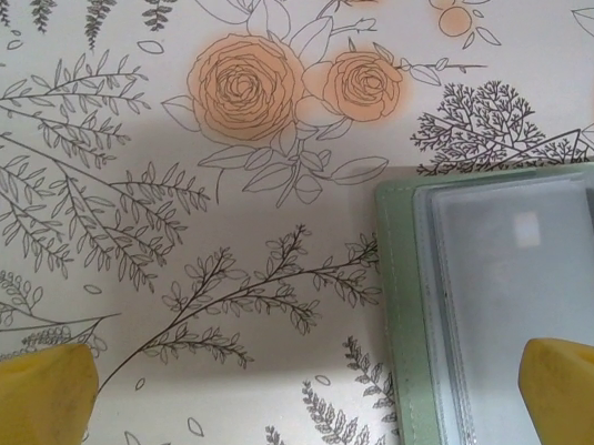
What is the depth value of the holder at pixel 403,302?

137 mm

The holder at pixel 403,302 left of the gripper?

no

